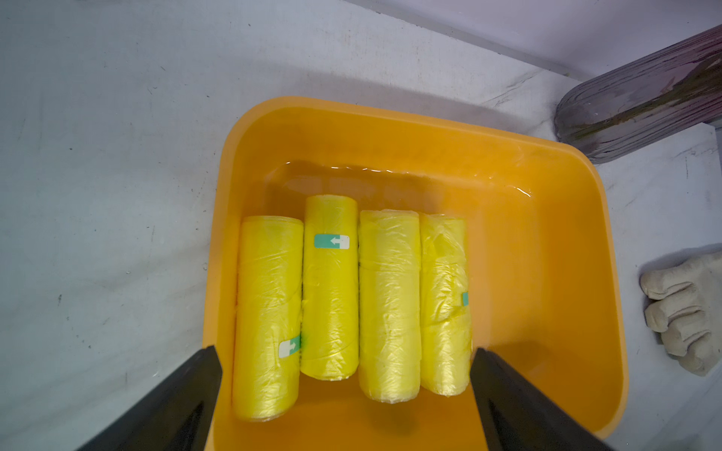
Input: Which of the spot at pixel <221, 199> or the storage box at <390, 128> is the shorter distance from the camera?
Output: spot at pixel <221, 199>
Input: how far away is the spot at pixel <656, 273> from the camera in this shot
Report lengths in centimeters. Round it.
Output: 35
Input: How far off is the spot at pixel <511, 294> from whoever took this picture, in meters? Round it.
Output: 0.29
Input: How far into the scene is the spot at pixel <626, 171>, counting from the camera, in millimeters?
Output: 377
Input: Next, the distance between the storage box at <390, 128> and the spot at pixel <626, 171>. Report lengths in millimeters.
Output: 413
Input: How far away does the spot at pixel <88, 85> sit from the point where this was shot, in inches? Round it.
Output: 8
